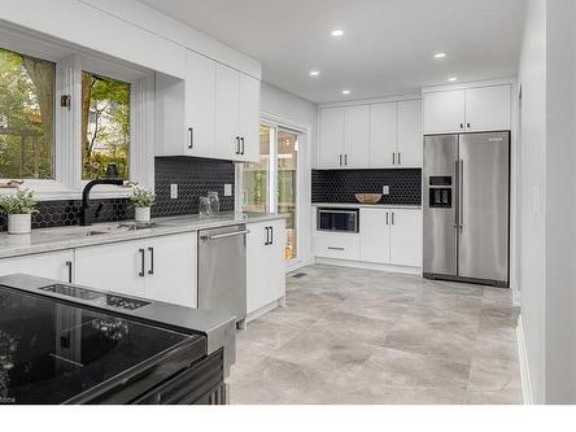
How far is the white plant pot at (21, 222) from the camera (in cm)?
231.1
